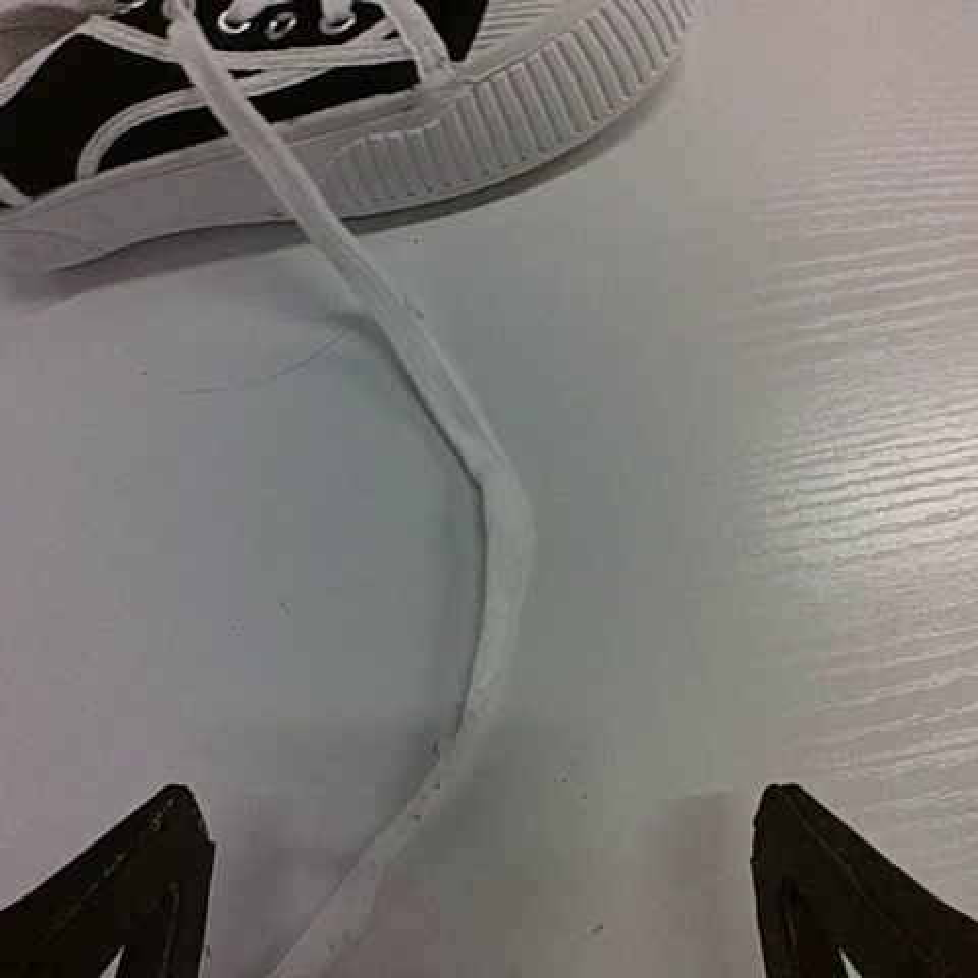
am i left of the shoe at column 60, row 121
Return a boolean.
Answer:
False
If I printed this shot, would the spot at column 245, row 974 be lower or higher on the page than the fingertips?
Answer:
Lower
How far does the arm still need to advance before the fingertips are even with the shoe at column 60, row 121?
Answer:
About 110 millimetres
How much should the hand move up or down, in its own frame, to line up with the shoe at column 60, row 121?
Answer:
112 millimetres up
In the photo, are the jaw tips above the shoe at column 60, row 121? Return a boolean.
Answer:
False
